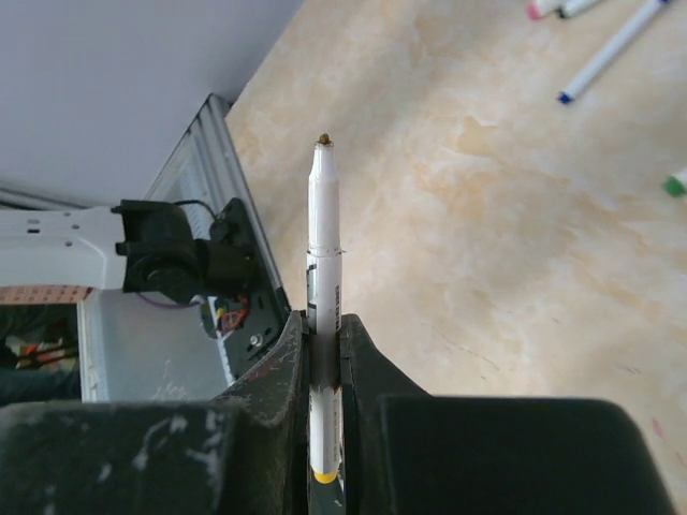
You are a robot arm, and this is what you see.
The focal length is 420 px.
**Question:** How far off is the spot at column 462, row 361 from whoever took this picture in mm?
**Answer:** Approximately 305 mm

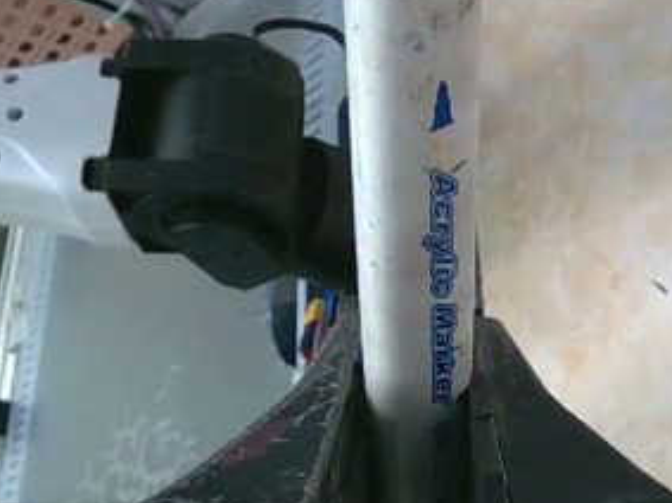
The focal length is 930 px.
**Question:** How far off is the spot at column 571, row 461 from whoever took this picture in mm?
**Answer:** Approximately 86 mm

